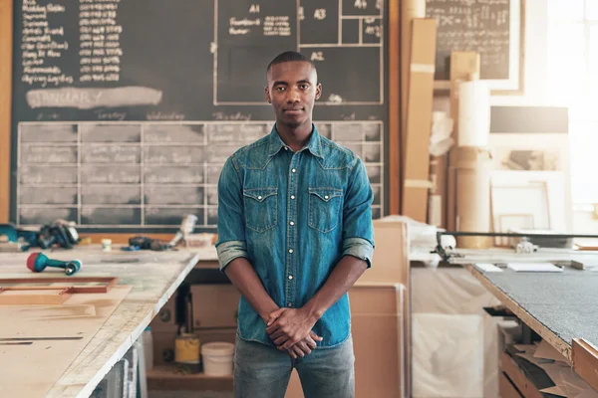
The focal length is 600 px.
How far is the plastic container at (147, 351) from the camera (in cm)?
356.1
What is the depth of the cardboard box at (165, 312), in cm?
360.9
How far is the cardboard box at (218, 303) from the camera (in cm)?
357.0
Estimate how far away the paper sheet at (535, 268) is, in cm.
252.9
